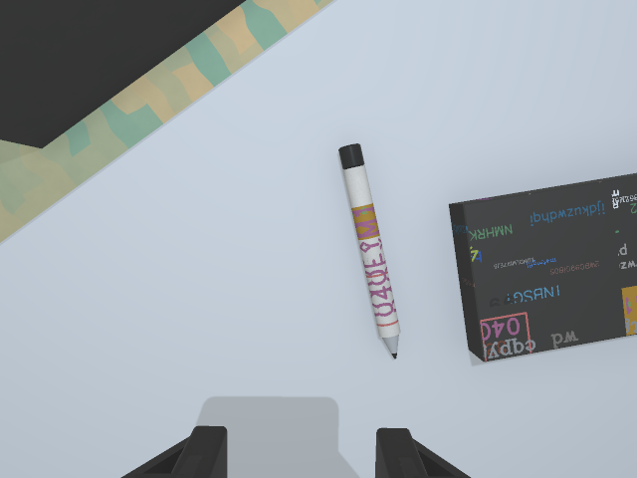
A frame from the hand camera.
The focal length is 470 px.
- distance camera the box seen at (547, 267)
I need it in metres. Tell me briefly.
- From the viewpoint of this photo, the box seen at (547, 267) is 0.288 metres away.
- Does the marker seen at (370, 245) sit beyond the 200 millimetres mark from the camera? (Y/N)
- Y
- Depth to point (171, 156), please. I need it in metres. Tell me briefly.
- Seen from the camera, point (171, 156) lies at a depth of 0.295 metres.
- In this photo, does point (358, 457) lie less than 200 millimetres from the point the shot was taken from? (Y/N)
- N
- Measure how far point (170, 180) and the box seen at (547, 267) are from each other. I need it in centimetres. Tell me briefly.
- The direct distance between point (170, 180) and the box seen at (547, 267) works out to 24.1 centimetres.
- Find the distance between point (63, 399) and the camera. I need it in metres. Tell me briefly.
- The camera sees point (63, 399) at a depth of 0.303 metres.
